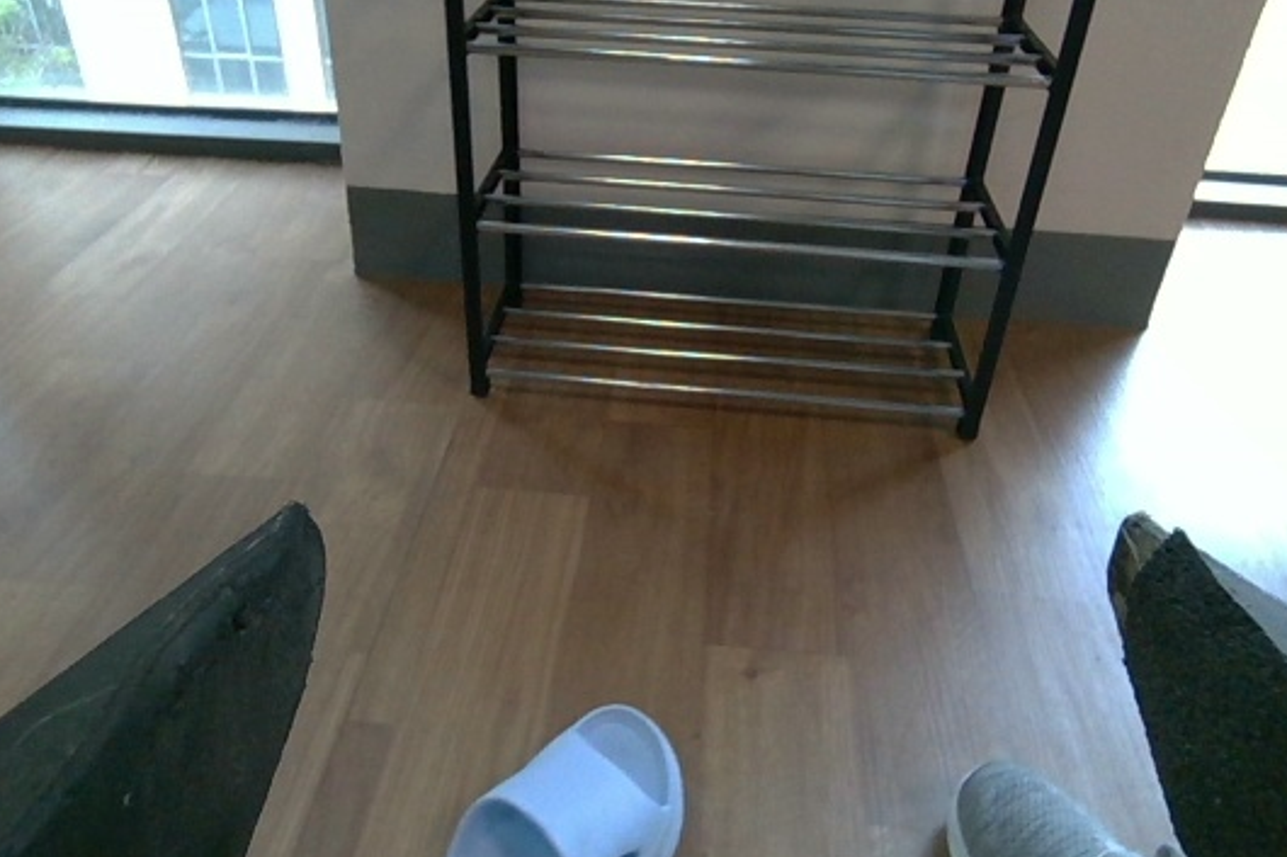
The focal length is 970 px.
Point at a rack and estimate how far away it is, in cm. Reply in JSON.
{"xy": [656, 338], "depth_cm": 106.8}
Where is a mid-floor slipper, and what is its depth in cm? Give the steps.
Location: (581, 829)
Opposite edges: (474, 804), (683, 804)
Apparent size = 683 − 474 = 209 px
Actual size ≈ 11.9 cm
Distance = focal length × actual size / apparent size = 970 × 11.9 / 209 = 55.2 cm
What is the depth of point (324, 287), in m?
1.164
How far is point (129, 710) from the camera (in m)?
0.070
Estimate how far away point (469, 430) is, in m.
0.928
